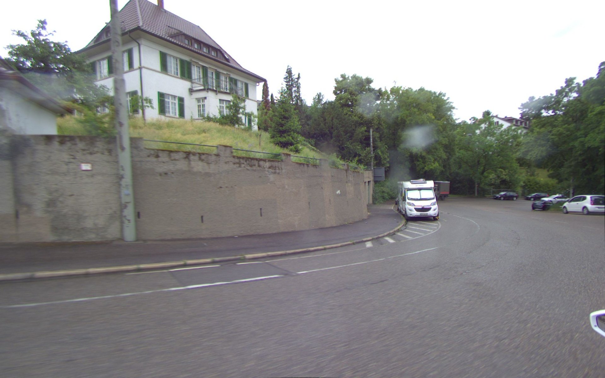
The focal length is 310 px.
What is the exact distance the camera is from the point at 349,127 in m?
42.7

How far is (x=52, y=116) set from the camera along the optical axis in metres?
11.1

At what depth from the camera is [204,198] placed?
1091 cm

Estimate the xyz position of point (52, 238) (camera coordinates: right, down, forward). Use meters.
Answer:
(-6.98, 1.25, 8.59)

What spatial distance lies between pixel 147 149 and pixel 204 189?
217 centimetres

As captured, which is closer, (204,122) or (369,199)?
(204,122)

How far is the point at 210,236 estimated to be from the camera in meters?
10.6

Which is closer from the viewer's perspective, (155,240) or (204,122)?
(155,240)

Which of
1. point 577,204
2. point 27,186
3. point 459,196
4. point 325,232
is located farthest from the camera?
point 459,196

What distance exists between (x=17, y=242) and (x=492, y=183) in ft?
247

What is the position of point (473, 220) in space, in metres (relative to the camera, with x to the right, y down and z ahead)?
(9.49, 1.60, 17.48)

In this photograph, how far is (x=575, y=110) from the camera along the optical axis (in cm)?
2985

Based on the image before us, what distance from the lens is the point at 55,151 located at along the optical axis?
28.5ft

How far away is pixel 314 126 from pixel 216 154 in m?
31.3

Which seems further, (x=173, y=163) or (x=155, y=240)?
(x=173, y=163)

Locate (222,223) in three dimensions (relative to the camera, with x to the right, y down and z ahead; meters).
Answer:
(-3.01, 1.12, 11.33)

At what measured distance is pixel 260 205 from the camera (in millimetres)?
12549

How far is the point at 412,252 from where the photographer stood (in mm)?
8638

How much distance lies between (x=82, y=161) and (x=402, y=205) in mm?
18920

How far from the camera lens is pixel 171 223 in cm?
1027

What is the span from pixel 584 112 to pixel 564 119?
16.8 ft

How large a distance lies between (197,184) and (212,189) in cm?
57

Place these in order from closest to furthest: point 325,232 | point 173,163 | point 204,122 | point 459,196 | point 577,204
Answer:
point 173,163 → point 325,232 → point 204,122 → point 577,204 → point 459,196
